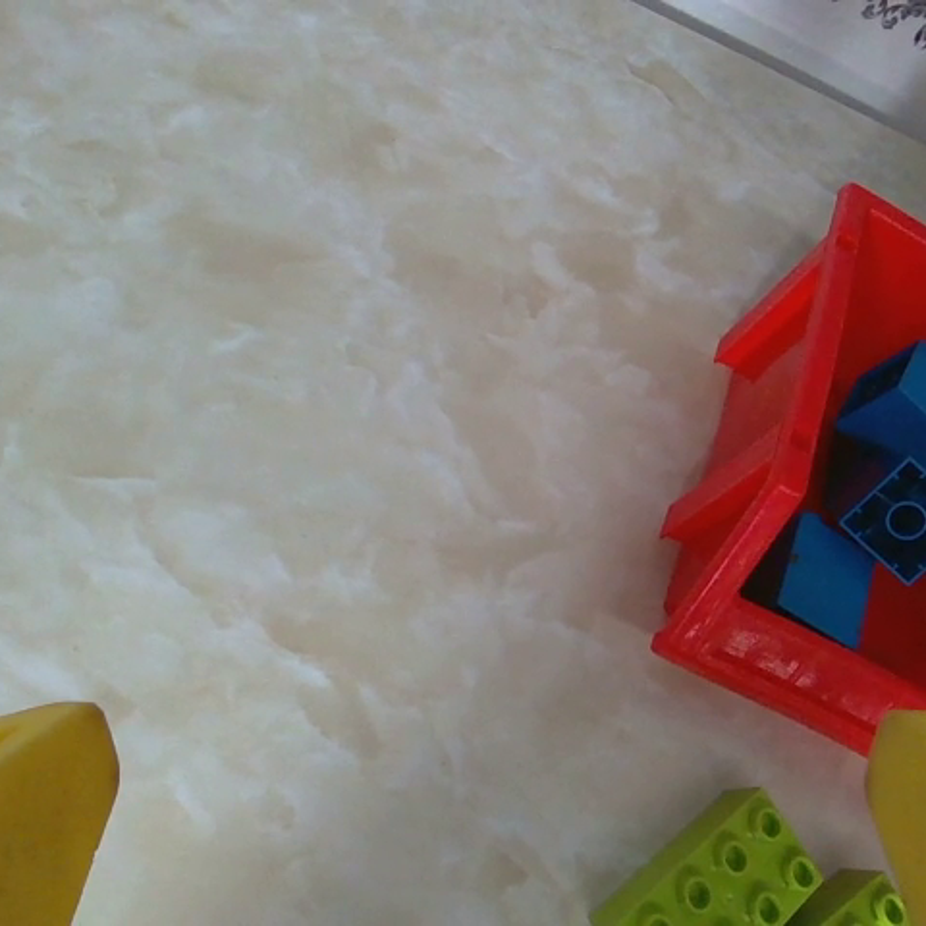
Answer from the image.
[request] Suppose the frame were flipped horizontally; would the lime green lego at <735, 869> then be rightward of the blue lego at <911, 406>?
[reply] yes
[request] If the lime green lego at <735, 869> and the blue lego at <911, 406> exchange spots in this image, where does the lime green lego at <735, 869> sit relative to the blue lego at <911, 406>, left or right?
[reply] right
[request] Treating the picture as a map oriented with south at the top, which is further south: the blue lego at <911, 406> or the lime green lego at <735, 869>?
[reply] the blue lego
